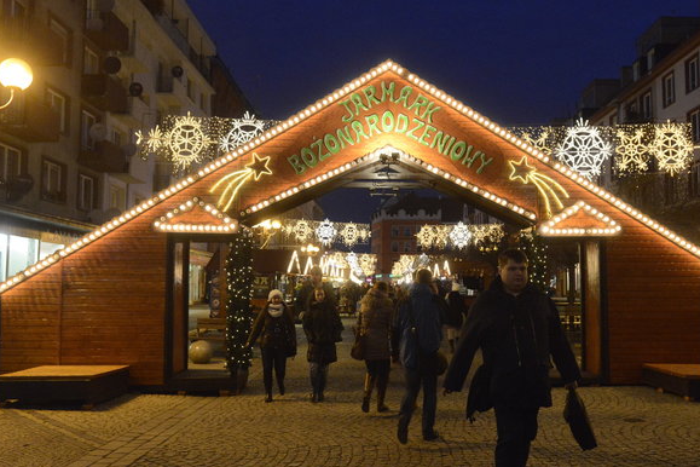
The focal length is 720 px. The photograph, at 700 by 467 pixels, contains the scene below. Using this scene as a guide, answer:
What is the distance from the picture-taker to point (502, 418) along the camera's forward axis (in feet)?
16.4

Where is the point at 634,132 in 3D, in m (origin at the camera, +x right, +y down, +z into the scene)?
(5.56, -1.97, 13.83)

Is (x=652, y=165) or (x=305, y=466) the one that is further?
(x=652, y=165)

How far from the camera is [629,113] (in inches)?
1661

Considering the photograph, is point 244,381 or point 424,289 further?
point 244,381

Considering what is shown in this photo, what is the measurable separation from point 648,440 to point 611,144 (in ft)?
24.3

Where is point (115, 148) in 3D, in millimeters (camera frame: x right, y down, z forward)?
(-9677, -3521, 30316)

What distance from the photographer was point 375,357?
9.59 meters

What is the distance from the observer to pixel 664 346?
472 inches

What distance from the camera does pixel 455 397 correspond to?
10726 millimetres

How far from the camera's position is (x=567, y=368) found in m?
5.20

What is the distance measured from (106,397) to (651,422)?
25.0 feet

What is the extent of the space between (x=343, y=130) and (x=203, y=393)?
4977 mm

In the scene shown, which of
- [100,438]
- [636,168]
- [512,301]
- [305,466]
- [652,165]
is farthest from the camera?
[652,165]

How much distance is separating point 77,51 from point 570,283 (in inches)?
904

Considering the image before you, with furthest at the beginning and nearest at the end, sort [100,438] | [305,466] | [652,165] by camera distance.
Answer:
[652,165], [100,438], [305,466]

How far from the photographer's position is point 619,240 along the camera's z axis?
1222 centimetres

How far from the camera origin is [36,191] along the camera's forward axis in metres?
25.7

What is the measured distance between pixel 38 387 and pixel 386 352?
494 centimetres

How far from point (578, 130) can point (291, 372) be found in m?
7.19

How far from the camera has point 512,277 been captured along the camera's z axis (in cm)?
514

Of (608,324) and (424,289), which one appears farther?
(608,324)

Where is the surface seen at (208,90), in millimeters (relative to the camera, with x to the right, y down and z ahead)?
(-9234, -9383, 47761)
